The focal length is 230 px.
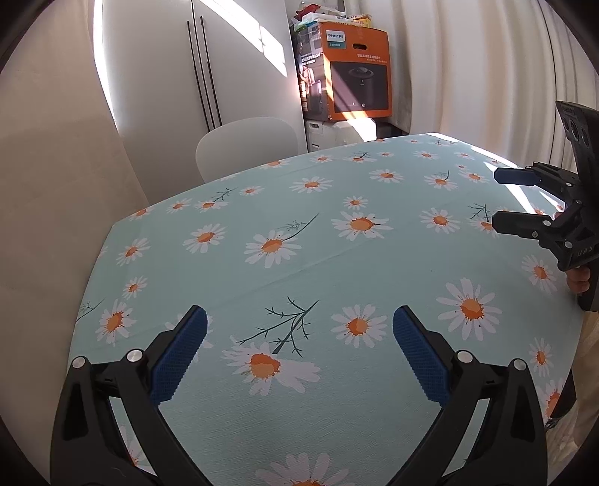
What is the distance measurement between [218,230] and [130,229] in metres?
0.213

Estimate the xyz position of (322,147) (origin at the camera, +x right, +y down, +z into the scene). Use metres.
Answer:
(0.130, -0.519, 1.170)

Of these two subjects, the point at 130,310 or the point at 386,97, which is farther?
the point at 386,97

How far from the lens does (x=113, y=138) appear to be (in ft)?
1.491

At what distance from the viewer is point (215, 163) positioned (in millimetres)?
759

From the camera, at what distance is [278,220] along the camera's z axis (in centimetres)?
29.2

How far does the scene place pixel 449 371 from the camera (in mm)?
58

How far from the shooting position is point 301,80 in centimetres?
103.6

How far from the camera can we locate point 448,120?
80.7 centimetres

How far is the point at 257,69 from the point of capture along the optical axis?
917 millimetres

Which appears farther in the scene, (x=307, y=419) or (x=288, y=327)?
(x=288, y=327)

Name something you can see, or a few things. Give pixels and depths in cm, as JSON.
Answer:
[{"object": "chair", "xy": [249, 143], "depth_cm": 78.8}, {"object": "cloth", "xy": [337, 262], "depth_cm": 22.0}, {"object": "orange box", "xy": [356, 76], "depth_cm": 88.5}]

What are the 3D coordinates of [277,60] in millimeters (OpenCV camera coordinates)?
(-114, -961, 929)

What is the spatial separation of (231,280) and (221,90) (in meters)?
1.087

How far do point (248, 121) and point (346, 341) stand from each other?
2.801 ft

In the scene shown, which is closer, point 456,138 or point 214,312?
point 214,312

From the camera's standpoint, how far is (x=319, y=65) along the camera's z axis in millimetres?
845

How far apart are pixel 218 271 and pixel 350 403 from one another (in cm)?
17.7
